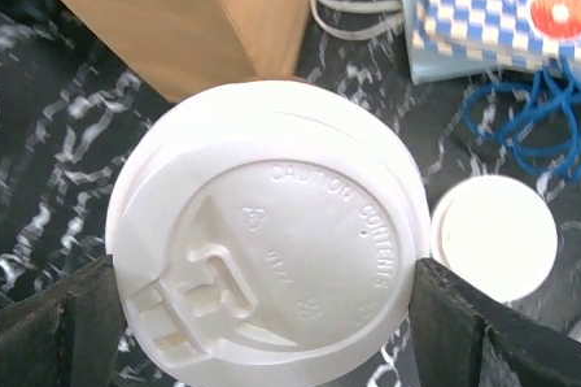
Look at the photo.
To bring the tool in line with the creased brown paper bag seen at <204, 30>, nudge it left.
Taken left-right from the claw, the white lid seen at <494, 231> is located 14.8 cm right.
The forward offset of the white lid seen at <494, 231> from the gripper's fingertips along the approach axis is 15.0 cm.
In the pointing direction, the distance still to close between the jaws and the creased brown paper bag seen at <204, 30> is 18.7 cm.
